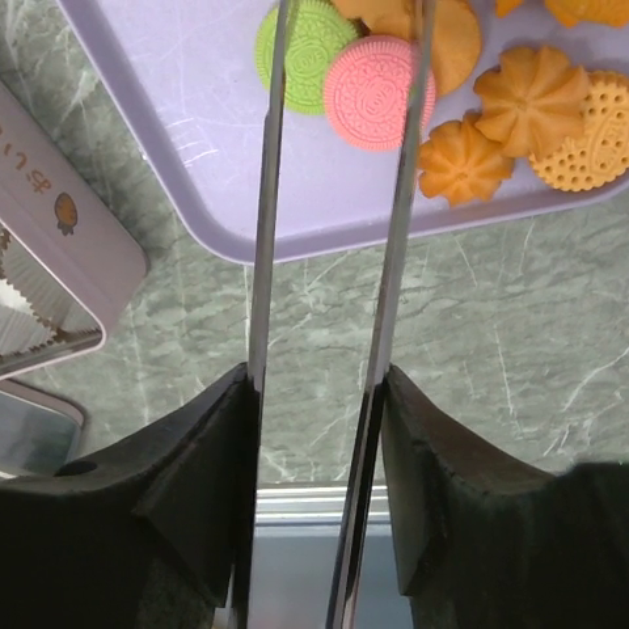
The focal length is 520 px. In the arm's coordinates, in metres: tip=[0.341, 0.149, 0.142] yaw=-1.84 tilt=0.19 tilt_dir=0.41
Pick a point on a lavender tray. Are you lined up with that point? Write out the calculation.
Lavender tray: at (174, 59)
Going straight down, the gripper lands at: (357, 174)
Offset right in the image ≈ -0.077 m
Offset up in the image ≈ 0.050 m
Image right, in the arm's axes = (cos(yaw), sin(yaw)) = (cos(-1.84), sin(-1.84)) = (-0.266, -0.964)
Image up, in the arm's axes = (-sin(yaw), cos(yaw)) = (0.964, -0.266)
Move = offset right × image right + offset up × image up = -0.077 × (-0.266, -0.964) + 0.050 × (0.964, -0.266) = (0.069, 0.061) m
New position = tip + move = (0.341, 0.149) + (0.069, 0.061) = (0.410, 0.210) m
Distance to move = √(0.069² + 0.061²) = 0.092 m
Lined up (within 0.02 m)? 0.092 ≥ 0.02, so no
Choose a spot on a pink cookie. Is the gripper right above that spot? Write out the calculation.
Pink cookie: at (370, 77)
Going straight down, the gripper lands at: (357, 174)
Offset right in the image ≈ 0.006 m
Offset up in the image ≈ 0.049 m
Image right, in the arm's axes = (cos(yaw), sin(yaw)) = (cos(-1.84), sin(-1.84)) = (-0.266, -0.964)
Image up, in the arm's axes = (-sin(yaw), cos(yaw)) = (0.964, -0.266)
Move = offset right × image right + offset up × image up = 0.006 × (-0.266, -0.964) + 0.049 × (0.964, -0.266) = (0.046, -0.019) m
New position = tip + move = (0.341, 0.149) + (0.046, -0.019) = (0.387, 0.130) m
Distance to move = √(0.046² + (-0.019)²) = 0.050 m
Lined up (within 0.02 m)? 0.050 ≥ 0.02, so no
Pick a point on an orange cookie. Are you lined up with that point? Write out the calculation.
Orange cookie: at (589, 163)
Going straight down, the gripper lands at: (357, 174)
Offset right in the image ≈ 0.098 m
Offset up in the image ≈ 0.017 m
Image right, in the arm's axes = (cos(yaw), sin(yaw)) = (cos(-1.84), sin(-1.84)) = (-0.266, -0.964)
Image up, in the arm's axes = (-sin(yaw), cos(yaw)) = (0.964, -0.266)
Move = offset right × image right + offset up × image up = 0.098 × (-0.266, -0.964) + 0.017 × (0.964, -0.266) = (-0.010, -0.099) m
New position = tip + move = (0.341, 0.149) + (-0.010, -0.099) = (0.331, 0.050) m
Distance to move = √((-0.010)² + (-0.099)²) = 0.100 m
Lined up (within 0.02 m)? 0.100 ≥ 0.02, so no
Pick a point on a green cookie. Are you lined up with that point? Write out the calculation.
Green cookie: at (320, 32)
Going straight down, the gripper lands at: (357, 174)
Offset right in the image ≈ -0.014 m
Offset up in the image ≈ 0.063 m
Image right, in the arm's axes = (cos(yaw), sin(yaw)) = (cos(-1.84), sin(-1.84)) = (-0.266, -0.964)
Image up, in the arm's axes = (-sin(yaw), cos(yaw)) = (0.964, -0.266)
Move = offset right × image right + offset up × image up = -0.014 × (-0.266, -0.964) + 0.063 × (0.964, -0.266) = (0.064, -0.003) m
New position = tip + move = (0.341, 0.149) + (0.064, -0.003) = (0.405, 0.146) m
Distance to move = √(0.064² + (-0.003)²) = 0.064 m
Lined up (within 0.02 m)? 0.064 ≥ 0.02, so no
